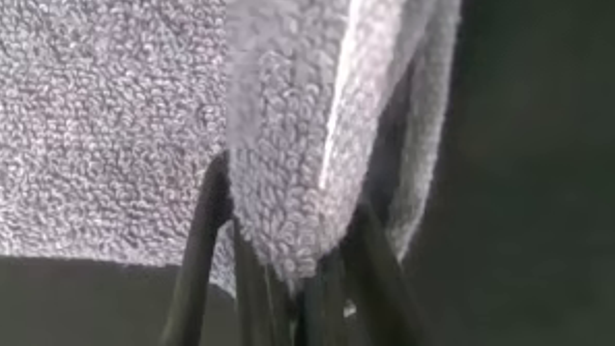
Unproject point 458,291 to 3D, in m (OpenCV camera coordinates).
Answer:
(0.034, 0.027, 0.160)

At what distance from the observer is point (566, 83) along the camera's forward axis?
0.14 metres

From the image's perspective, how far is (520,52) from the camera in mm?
134

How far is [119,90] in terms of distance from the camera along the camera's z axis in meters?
0.14

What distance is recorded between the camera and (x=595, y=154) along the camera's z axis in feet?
0.47

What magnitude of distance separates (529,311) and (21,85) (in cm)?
12.5

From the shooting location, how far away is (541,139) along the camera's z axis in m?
0.14

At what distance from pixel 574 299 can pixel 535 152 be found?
0.04 meters

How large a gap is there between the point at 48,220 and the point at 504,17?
0.10m

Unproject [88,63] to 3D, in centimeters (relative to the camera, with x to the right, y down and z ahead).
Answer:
(-4.4, -2.2, 13.1)

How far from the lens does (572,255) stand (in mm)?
157

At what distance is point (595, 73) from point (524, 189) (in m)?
0.03

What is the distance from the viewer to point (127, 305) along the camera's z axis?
16.0 centimetres

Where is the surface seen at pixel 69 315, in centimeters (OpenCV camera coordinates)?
(-6.0, 3.6, 16.1)

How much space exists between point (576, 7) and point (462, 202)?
0.04 meters

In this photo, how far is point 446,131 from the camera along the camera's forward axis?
14.1 centimetres

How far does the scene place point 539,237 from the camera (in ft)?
0.51
